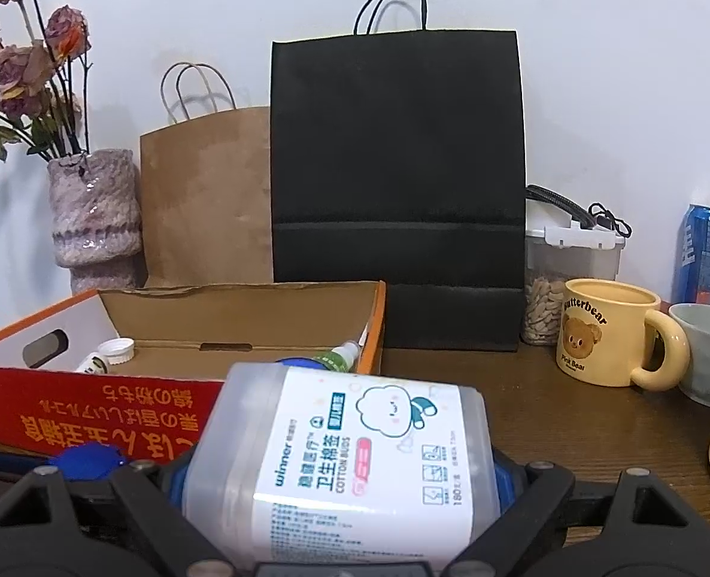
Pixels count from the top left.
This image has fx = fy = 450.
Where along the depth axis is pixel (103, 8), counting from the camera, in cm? 54.2 cm.
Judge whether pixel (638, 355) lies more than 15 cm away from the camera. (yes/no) Yes.
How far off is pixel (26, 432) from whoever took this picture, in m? 0.244 m.
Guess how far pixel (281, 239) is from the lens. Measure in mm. 461 mm.
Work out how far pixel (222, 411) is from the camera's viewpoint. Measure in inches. 4.4 in.
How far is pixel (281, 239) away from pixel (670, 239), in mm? 504 mm.
